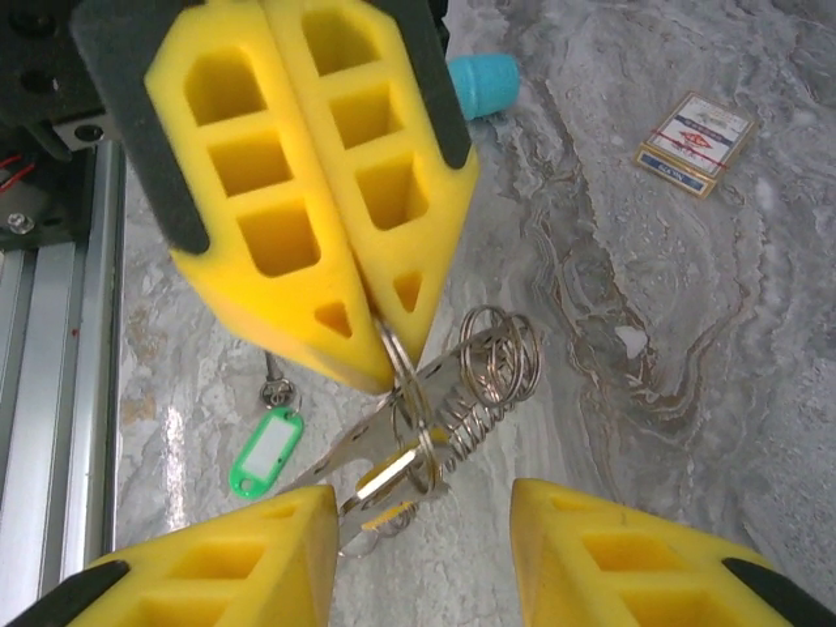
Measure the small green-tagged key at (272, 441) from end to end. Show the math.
Actual span ~ 4.8 cm
Edge pixels: (239, 495), (293, 410)
Apparent span = sqrt((293 - 239)**2 + (495 - 410)**2) = 101 px
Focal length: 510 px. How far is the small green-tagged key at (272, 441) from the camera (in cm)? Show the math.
Distance = focal length * actual span / apparent span = 510 * 4.8 / 101 = 24.2 cm
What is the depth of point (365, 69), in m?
0.079
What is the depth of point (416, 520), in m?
0.248
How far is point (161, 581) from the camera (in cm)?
6.1
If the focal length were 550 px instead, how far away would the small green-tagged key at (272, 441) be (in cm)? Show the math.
Distance = focal length * actual span / apparent span = 550 * 4.8 / 101 = 26.1 cm
